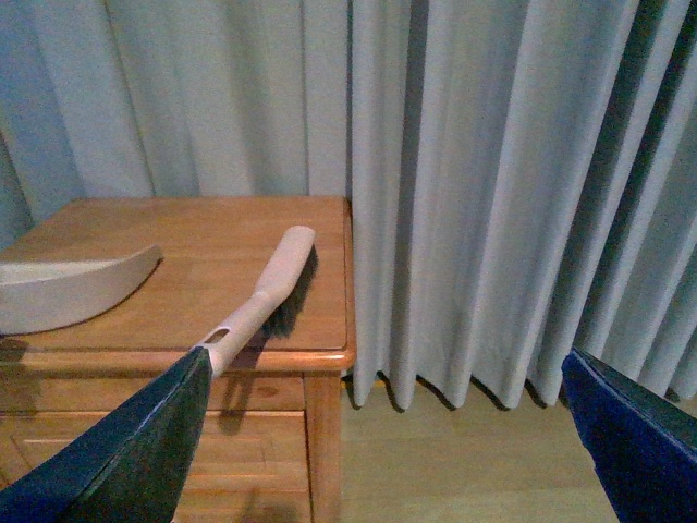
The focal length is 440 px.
Please tell me the depth of the floor at (459, 469) as seen from the camera.
=> 0.955 m
what depth is pixel (161, 105) at
=> 0.732 m
does pixel (612, 335) exceed 0.7 m in distance from the camera
=> yes
How far away from the viewer does pixel (249, 53) sit?
=> 0.693 m
In terms of distance from the camera, does pixel (345, 190) exceed pixel (530, 398)?
=> no
Measure how far pixel (609, 17) and the floor at (459, 469) are from each other.
=> 0.881 m
need distance pixel (345, 190) to pixel (612, 335)
=> 0.693 m
